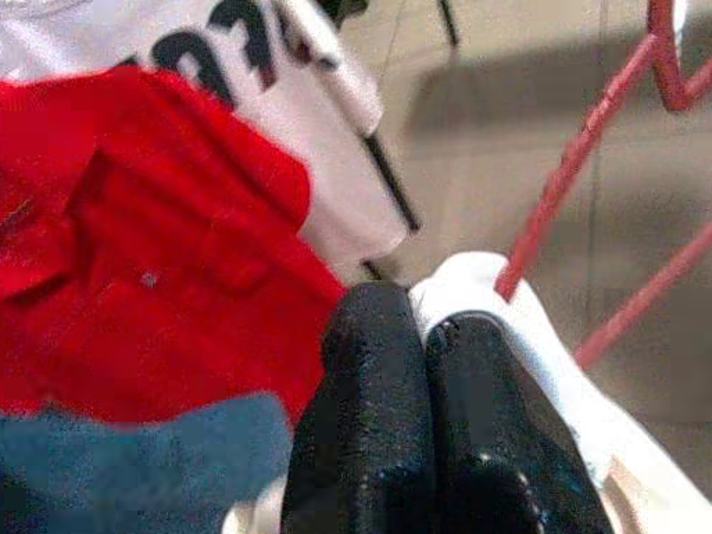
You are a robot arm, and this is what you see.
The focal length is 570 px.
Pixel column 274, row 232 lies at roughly 59.4 centimeters from the camera.
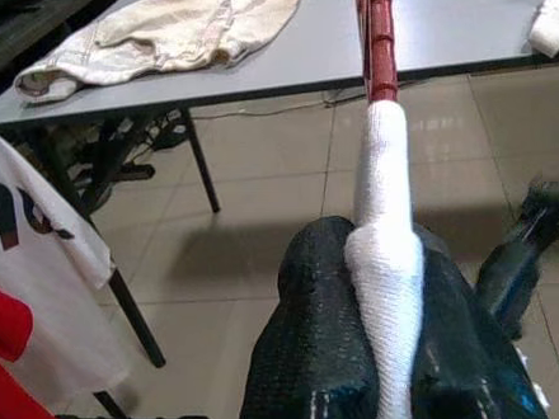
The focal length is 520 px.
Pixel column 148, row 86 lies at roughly 80.0 centimeters from the camera.
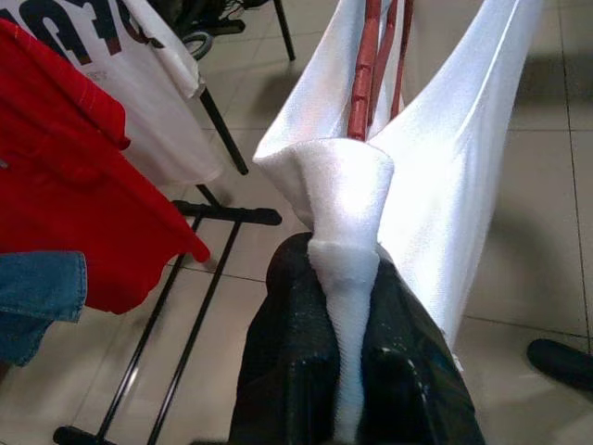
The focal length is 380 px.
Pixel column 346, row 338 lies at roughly 6.1 centimeters from the camera.
